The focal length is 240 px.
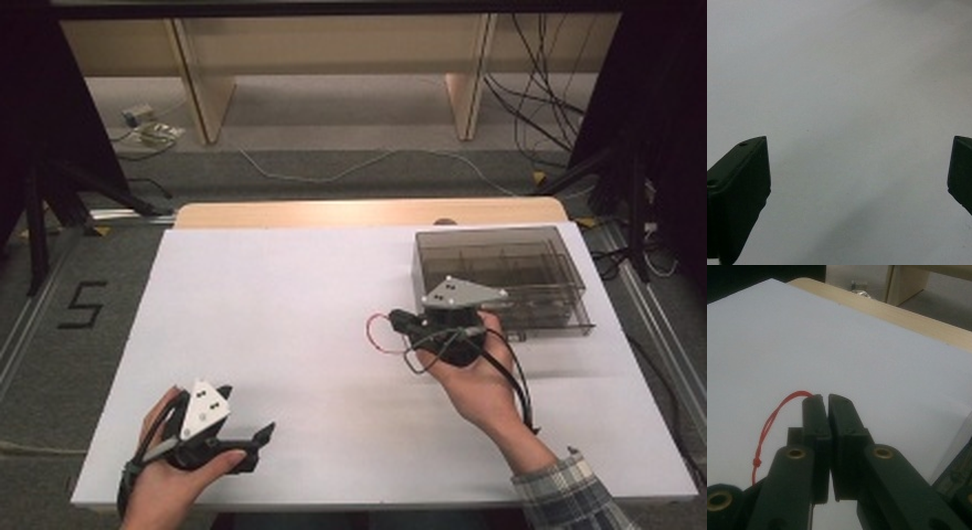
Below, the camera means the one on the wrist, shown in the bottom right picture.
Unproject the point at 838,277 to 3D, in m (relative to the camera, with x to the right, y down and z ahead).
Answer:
(-0.019, -1.038, 2.092)

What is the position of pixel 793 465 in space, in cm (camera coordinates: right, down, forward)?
(-1.2, 1.8, 6.4)

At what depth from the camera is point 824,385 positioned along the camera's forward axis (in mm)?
303

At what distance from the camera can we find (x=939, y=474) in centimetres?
23.7

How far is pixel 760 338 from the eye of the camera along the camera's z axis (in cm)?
36.3

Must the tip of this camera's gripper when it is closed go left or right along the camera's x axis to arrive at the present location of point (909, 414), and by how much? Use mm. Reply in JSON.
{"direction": "right", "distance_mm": 85}

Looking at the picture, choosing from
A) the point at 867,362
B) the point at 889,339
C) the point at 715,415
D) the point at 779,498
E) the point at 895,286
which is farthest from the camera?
the point at 895,286

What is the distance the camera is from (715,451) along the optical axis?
0.745 ft

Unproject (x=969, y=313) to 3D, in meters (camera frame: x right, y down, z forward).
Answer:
(0.867, -0.566, 1.770)

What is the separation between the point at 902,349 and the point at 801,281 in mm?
332

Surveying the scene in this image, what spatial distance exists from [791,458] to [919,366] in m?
0.307

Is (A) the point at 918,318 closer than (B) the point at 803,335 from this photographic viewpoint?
No

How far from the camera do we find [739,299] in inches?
17.50

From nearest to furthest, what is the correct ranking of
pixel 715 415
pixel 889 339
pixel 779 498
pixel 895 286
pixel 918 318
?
pixel 779 498 → pixel 715 415 → pixel 889 339 → pixel 918 318 → pixel 895 286

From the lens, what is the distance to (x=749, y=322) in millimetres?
392

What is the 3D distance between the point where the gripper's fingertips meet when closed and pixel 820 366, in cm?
21.9

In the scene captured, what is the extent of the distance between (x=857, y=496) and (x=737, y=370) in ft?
0.921

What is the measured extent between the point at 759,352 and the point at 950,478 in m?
0.286

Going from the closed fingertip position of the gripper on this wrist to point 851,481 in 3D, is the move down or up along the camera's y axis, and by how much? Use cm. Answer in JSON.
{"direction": "down", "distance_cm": 2.1}

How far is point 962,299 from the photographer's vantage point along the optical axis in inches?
75.43

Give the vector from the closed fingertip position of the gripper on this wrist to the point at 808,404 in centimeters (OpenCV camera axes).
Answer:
(-0.4, -0.4, -1.6)

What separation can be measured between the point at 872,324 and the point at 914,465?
0.815 ft

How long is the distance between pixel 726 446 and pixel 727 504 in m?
0.205

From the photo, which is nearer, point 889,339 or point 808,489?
point 808,489

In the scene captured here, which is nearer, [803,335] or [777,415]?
[777,415]

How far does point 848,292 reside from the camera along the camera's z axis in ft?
1.706

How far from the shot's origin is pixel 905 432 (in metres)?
0.266
